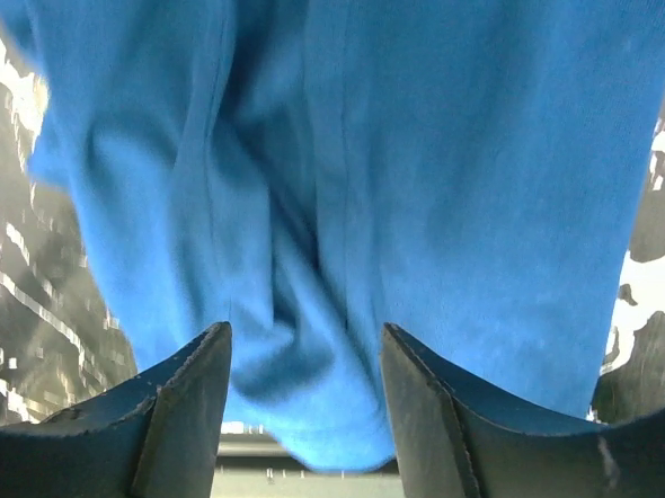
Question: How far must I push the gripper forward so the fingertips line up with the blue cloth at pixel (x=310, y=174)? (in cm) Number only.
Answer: 4.8

